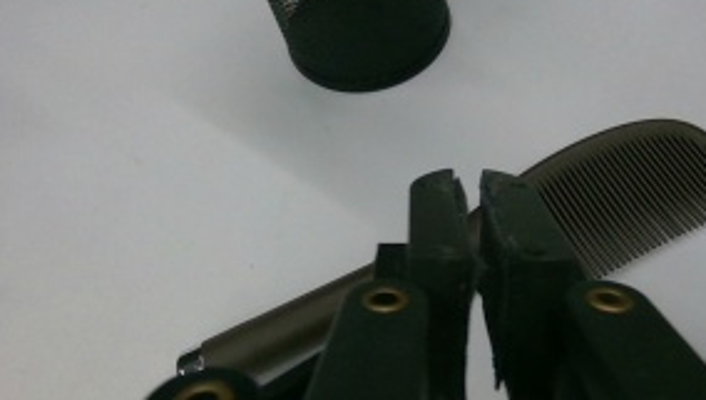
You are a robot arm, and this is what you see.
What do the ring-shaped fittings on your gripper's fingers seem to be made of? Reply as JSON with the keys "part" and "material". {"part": "ring-shaped fittings", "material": "brass-coloured metal"}
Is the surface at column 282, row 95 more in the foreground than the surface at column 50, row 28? Yes.
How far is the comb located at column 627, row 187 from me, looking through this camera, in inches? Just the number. 7.6
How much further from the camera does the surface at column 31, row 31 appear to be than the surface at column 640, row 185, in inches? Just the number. 5.5
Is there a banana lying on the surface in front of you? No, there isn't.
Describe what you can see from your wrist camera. Your dark gripper fingers are in the foreground, above a plain, pale surface. Behind them a dark comb with a long handle lies diagonally, its toothed end to the right. At the top edge is part of a dark, rounded object with a textured side, casting a soft shadow.
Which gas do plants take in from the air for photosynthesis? Carbon dioxide.
